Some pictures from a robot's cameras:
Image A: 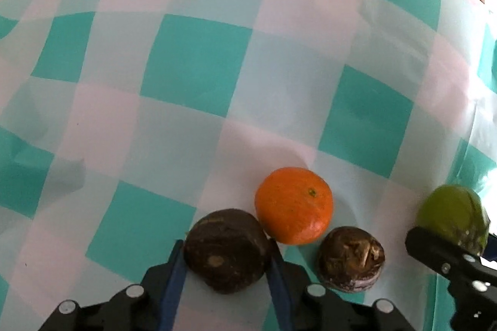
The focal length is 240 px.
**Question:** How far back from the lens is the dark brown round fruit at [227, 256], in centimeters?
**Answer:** Depth: 9.9cm.

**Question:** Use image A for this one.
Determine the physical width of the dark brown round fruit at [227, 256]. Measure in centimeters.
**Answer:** Around 3.9cm across.

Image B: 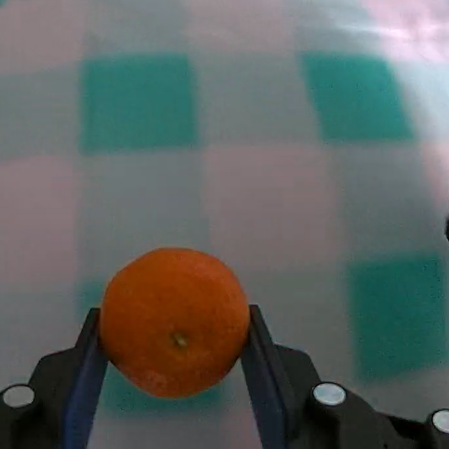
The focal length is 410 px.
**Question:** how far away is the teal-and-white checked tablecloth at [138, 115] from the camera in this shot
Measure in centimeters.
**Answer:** About 24.7cm from the camera.

